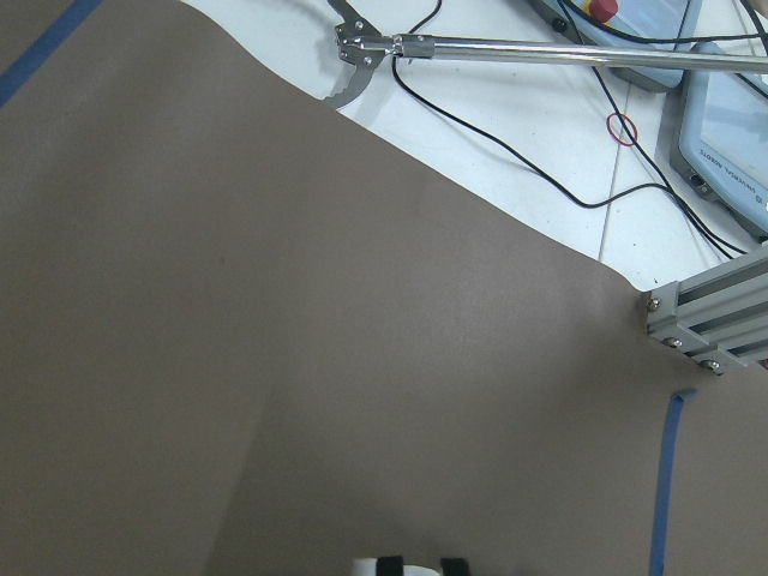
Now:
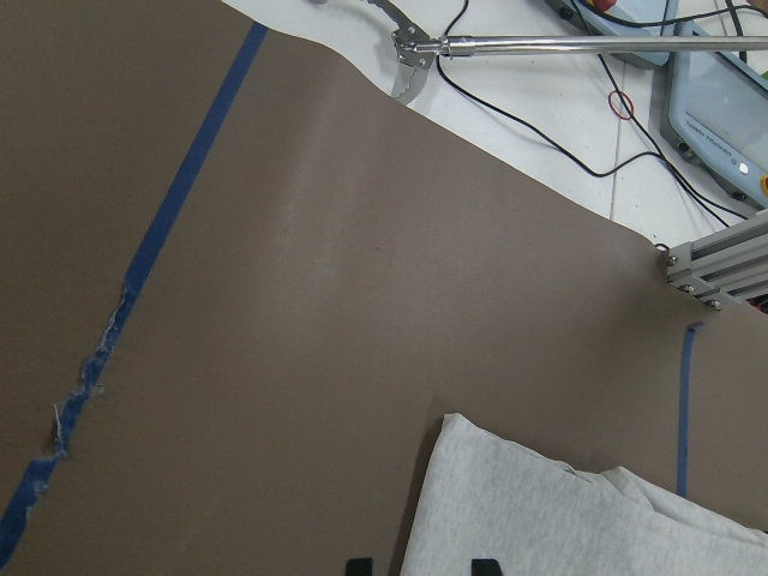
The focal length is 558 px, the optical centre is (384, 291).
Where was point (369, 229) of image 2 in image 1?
[213, 235]
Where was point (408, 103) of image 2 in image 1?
[341, 106]
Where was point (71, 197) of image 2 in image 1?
out of view
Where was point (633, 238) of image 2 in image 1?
[604, 275]
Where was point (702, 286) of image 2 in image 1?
[692, 340]
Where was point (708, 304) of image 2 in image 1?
[703, 365]
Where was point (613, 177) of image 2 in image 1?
[606, 209]
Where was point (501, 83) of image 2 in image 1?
[471, 94]
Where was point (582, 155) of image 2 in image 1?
[568, 181]
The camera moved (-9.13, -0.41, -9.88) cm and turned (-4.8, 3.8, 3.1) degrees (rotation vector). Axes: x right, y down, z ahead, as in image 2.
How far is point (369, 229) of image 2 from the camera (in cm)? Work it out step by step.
In image 1: (213, 235)
Lens distortion: small
Corrected for the turn = (213, 235) rotated by (4.8, -3.8, -3.1) degrees = (165, 196)
Disparity in x = 165 - 369 = -204 px
Pixels from centre = 165 - 384 = -219 px
Depth = (focal length * move right - pixels from centre * move ahead) / disparity = (558 * (-9.13) - (-219) * (-9.88)) / (-204) = (-5094.54 - 2163.72) / (-204) = -7258.26 / (-204) = 35.6 cm
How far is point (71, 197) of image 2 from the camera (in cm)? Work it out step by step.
In image 1: out of view, so can't triangulate
Depth: about 28.6 cm
